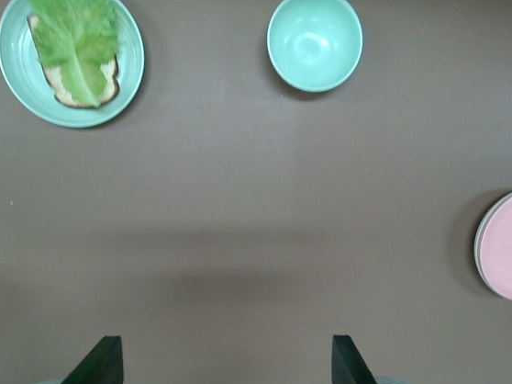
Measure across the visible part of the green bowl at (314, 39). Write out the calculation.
Physical span ≈ 13.6 cm
Edges: (266, 40), (362, 40)
Apparent span = 362 - 266 = 96 px
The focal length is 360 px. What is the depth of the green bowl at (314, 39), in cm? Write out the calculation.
Depth = focal length * physical span / apparent span = 360 * 13.6 / 96 = 51.0 cm
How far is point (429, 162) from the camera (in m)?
0.579
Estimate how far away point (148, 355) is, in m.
0.591
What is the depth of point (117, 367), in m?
0.147
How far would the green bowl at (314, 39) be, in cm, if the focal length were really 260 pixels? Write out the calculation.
Depth = focal length * physical span / apparent span = 260 * 13.6 / 96 = 36.8 cm
